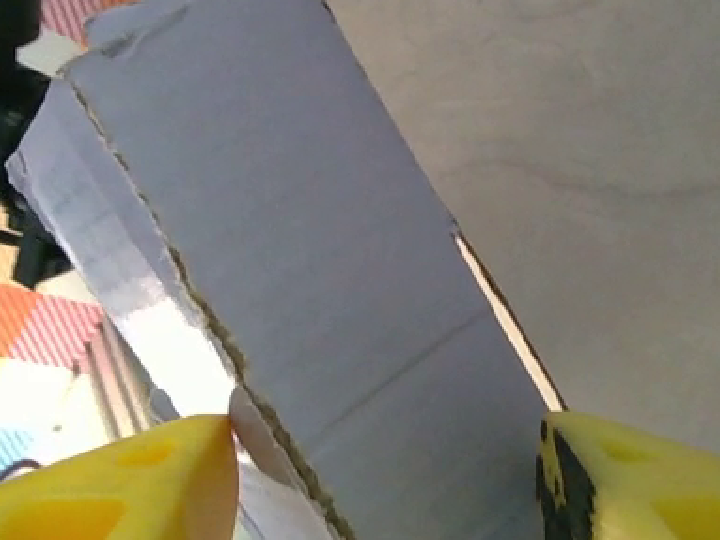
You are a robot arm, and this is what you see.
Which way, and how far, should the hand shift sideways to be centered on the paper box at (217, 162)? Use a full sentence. The left-right offset of the paper box with respect to the end effector is 1.9 cm to the left.
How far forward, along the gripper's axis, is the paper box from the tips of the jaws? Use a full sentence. In the pointing direction, the distance still to close between the jaws and the paper box is 0.9 cm.
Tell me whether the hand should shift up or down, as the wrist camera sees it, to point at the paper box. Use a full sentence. Judging by the wrist camera, the tool tip reaches alignment with the paper box by moving up.
